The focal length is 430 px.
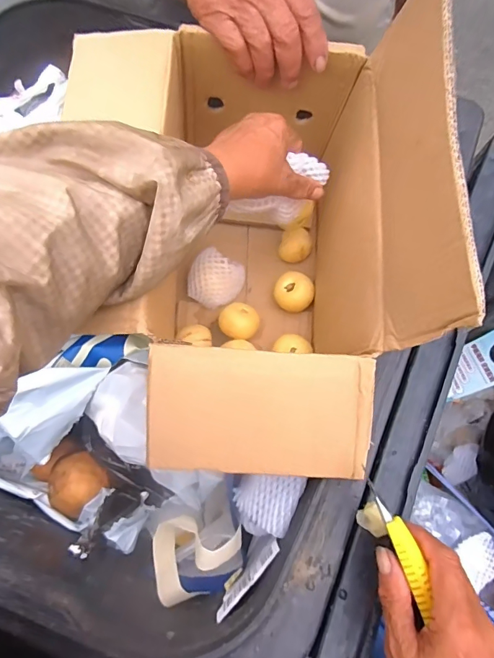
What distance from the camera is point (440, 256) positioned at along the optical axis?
0.282 m

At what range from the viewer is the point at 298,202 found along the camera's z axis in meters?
0.428

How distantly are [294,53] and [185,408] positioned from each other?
0.326m

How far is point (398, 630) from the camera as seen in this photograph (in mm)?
267

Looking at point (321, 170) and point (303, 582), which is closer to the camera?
point (303, 582)

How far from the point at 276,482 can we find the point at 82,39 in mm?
427

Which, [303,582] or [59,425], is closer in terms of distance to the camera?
[303,582]

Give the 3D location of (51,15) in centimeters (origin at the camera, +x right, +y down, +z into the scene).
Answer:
(-22.7, -36.2, 49.1)

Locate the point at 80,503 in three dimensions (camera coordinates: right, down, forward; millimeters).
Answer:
(-193, 202, 483)

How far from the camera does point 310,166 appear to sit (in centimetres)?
40.5

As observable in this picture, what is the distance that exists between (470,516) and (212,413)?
48.8 centimetres

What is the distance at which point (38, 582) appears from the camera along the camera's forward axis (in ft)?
1.059

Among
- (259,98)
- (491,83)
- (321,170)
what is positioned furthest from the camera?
(491,83)

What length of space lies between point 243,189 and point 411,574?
30.0 cm

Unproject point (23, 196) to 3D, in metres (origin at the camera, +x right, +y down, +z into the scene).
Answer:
(-0.128, -0.076, 0.241)

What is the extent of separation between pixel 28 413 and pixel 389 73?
492mm

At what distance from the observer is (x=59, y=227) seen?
232 mm

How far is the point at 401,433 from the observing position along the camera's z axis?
0.364 m

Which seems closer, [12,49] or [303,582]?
[303,582]

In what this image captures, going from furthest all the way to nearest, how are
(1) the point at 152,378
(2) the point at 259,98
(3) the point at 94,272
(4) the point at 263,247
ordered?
(4) the point at 263,247 > (2) the point at 259,98 > (1) the point at 152,378 > (3) the point at 94,272

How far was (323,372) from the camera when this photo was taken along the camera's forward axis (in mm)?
327

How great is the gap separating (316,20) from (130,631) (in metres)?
0.522

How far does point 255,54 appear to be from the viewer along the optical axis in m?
0.388
